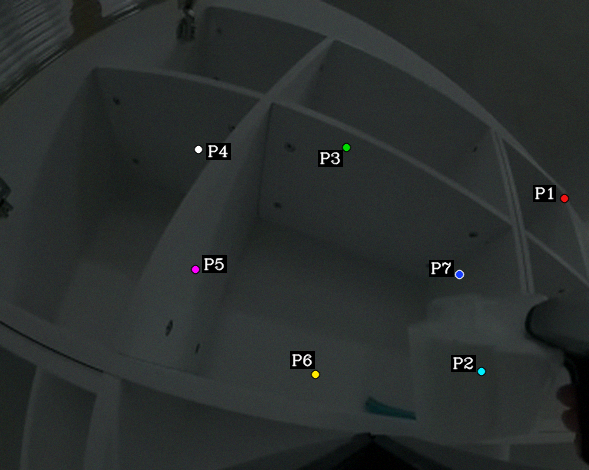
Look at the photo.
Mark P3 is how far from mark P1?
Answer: about 64.2 cm
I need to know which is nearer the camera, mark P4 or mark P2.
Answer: mark P2
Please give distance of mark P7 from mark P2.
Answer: about 37.1 cm
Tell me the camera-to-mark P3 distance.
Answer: about 34.2 cm
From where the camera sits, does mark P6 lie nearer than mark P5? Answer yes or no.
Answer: no
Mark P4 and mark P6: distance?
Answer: about 41.2 cm
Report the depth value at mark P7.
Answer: about 40.8 cm
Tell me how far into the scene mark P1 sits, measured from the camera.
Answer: about 46.2 cm
